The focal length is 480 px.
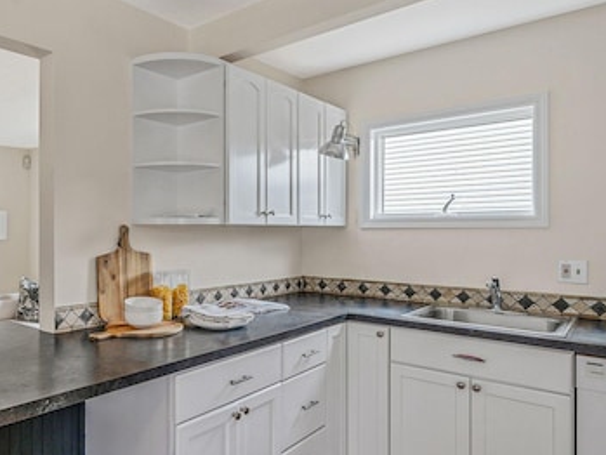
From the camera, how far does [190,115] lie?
222cm

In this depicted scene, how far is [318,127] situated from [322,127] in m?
0.04

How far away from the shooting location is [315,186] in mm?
2944

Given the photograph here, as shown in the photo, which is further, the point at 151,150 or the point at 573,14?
the point at 573,14

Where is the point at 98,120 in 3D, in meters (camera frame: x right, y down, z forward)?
(-0.89, -0.47, 1.97)

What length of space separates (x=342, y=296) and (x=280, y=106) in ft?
4.27

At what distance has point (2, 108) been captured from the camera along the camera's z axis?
4023 millimetres

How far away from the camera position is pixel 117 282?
2017 mm

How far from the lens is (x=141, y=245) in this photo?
2.20 meters

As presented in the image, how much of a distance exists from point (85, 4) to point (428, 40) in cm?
187

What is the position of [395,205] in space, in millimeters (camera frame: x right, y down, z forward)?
(543, -137, 3226)

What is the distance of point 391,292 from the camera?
3.14 meters

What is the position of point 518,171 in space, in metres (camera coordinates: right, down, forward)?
(1.11, -0.30, 2.88)

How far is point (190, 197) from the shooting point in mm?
2374

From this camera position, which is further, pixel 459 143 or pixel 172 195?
pixel 459 143

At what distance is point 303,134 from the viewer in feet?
9.33

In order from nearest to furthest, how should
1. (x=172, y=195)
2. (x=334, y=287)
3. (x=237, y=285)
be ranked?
1. (x=172, y=195)
2. (x=237, y=285)
3. (x=334, y=287)

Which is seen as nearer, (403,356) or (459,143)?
(403,356)

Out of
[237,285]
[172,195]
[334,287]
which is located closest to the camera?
[172,195]

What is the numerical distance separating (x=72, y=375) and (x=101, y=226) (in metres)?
0.85

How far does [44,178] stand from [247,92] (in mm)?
1072

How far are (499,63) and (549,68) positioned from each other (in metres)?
0.24

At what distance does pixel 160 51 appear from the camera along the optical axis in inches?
91.2
